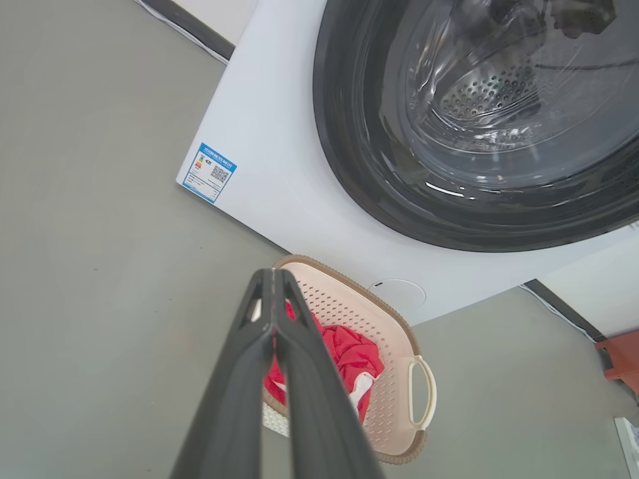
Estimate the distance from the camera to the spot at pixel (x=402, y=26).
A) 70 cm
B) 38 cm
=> B
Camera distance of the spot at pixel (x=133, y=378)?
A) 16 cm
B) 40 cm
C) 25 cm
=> B
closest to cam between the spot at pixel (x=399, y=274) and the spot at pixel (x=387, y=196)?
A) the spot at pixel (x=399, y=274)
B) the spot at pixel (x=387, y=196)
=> B
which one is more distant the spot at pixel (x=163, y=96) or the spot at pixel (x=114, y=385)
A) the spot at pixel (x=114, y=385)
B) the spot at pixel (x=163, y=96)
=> B
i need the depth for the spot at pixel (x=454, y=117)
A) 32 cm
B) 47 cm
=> B
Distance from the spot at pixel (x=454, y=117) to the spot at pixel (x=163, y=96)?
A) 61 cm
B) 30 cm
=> A
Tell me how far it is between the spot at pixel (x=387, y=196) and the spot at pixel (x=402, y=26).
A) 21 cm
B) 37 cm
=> A
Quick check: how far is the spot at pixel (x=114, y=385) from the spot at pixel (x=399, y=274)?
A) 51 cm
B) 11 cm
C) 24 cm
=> A
